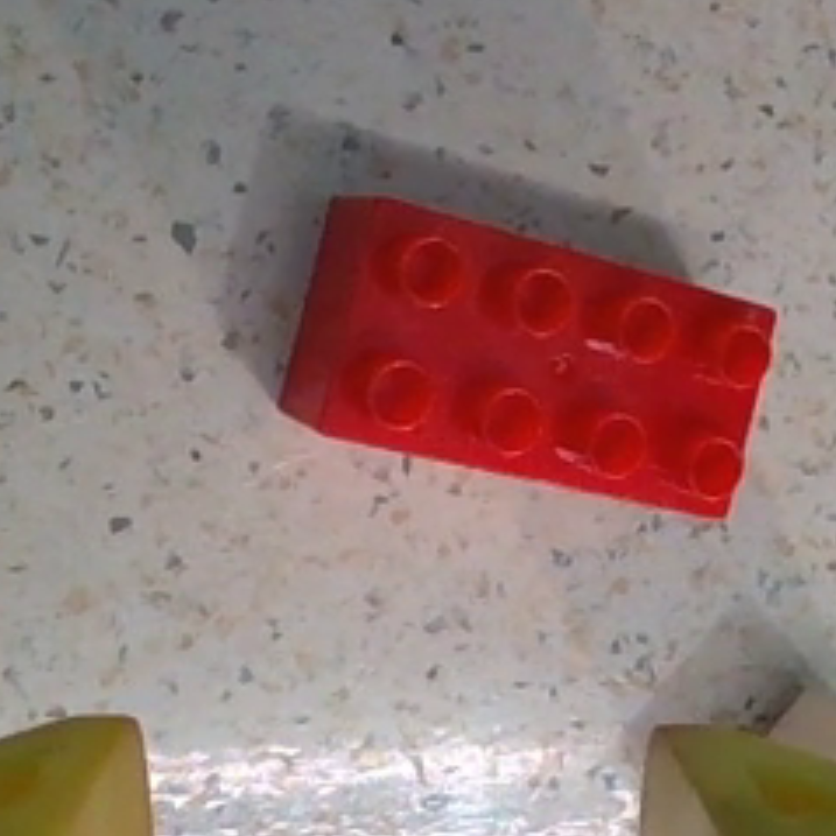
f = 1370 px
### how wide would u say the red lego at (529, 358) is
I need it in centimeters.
3.1

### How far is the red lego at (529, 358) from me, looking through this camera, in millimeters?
182

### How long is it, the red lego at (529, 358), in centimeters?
6.6

